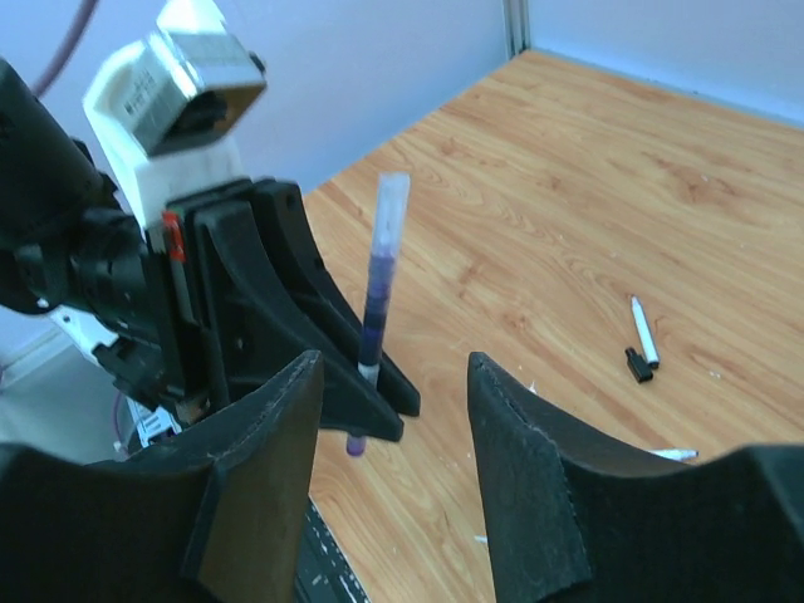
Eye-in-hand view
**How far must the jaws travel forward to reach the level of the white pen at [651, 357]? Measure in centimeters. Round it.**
About 17 centimeters along the axis.

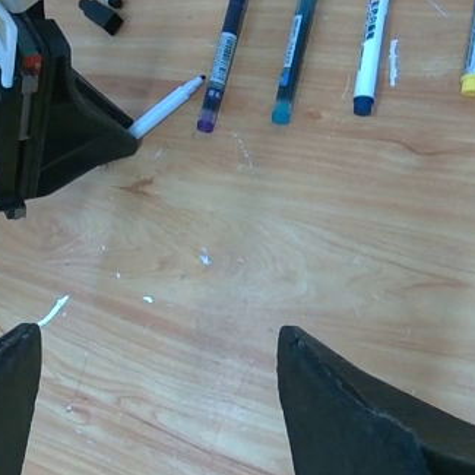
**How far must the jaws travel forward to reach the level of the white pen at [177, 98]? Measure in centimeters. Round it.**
About 22 centimeters along the axis.

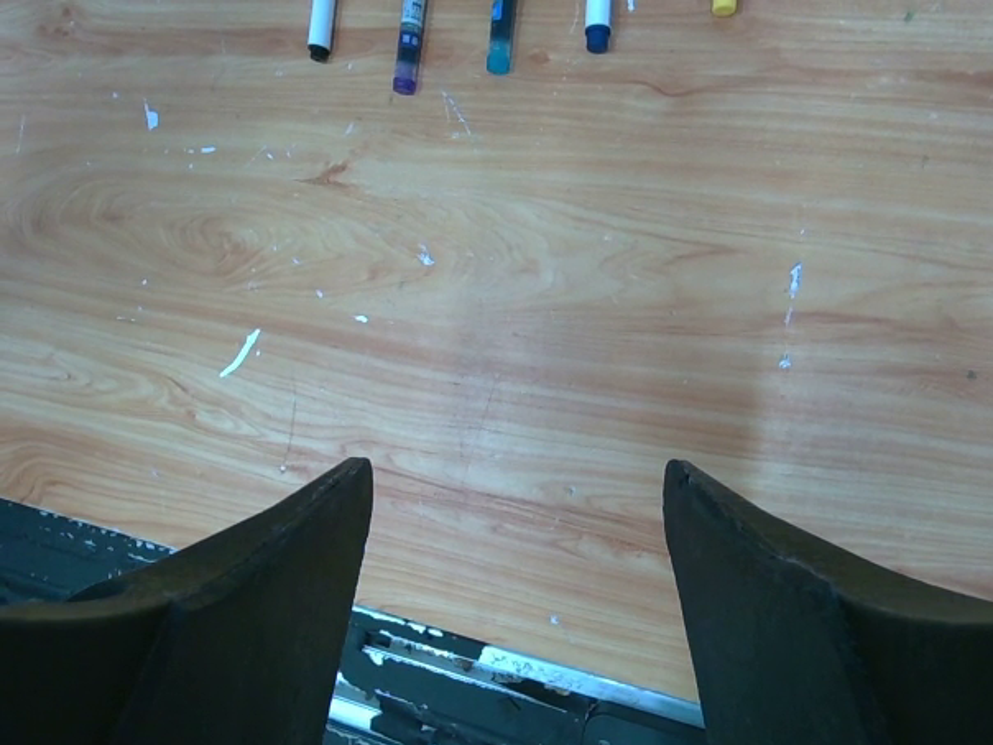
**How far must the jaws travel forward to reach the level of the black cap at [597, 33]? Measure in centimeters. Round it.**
About 20 centimeters along the axis.

